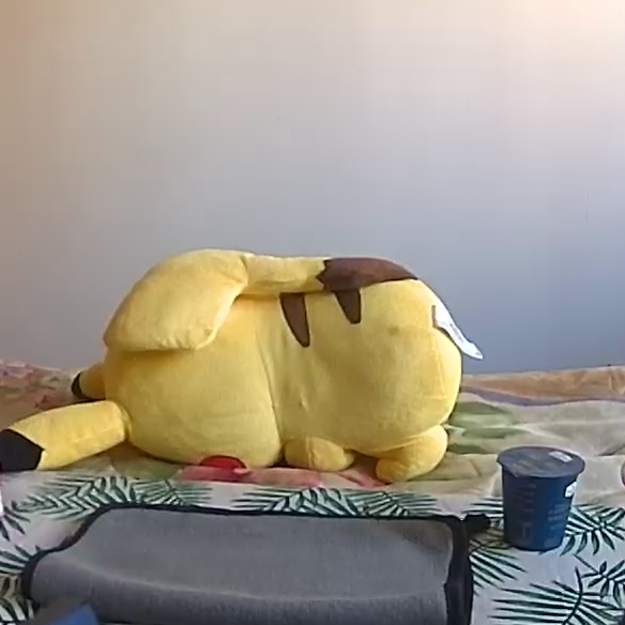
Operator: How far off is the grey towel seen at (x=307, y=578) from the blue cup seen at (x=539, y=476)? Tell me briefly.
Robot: It's about 18.6 centimetres.
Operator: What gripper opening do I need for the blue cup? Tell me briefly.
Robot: It's about 5.2 centimetres across.
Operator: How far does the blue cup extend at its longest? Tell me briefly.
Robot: Roughly 8.0 centimetres at its longest.
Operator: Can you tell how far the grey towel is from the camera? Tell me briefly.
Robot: It's about 52.7 centimetres away.
